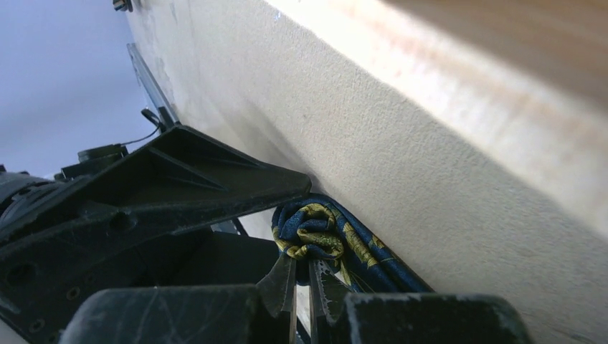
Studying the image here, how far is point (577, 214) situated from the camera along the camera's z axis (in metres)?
0.064

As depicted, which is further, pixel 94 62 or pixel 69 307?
pixel 94 62

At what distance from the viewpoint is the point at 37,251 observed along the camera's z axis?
0.352 ft

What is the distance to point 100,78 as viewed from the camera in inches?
24.23

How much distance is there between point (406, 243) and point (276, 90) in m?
0.098

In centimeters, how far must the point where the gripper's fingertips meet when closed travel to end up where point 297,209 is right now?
2.1

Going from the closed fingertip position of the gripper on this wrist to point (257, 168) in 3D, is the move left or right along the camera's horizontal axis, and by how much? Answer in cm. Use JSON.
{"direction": "left", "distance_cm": 2.4}

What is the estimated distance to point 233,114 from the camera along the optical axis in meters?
0.233

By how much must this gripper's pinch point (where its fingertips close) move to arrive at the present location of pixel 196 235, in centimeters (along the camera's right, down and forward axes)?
(-7.0, 0.2, 5.3)

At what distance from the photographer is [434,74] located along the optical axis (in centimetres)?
8.0

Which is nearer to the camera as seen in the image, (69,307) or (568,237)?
(69,307)

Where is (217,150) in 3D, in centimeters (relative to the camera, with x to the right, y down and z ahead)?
(-4.8, -1.4, 16.4)

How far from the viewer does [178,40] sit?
0.295 m

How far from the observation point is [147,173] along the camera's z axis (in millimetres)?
154

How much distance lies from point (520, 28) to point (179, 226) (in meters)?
0.131

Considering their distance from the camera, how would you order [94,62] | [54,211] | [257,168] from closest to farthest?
[54,211], [257,168], [94,62]

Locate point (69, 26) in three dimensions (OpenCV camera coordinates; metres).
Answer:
(-0.416, -0.260, 0.532)

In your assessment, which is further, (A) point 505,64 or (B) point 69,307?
(A) point 505,64

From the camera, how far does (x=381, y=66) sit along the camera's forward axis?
0.311 ft

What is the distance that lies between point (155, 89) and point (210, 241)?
427mm

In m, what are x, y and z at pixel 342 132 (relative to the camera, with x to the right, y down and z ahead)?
(0.013, -0.017, 0.124)

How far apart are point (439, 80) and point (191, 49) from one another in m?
0.246

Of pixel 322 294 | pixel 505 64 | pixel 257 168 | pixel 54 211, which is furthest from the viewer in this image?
pixel 257 168

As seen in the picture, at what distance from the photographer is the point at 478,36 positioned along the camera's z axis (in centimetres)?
6.8

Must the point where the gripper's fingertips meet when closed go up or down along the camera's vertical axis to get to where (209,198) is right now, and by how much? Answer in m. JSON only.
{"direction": "up", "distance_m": 0.026}
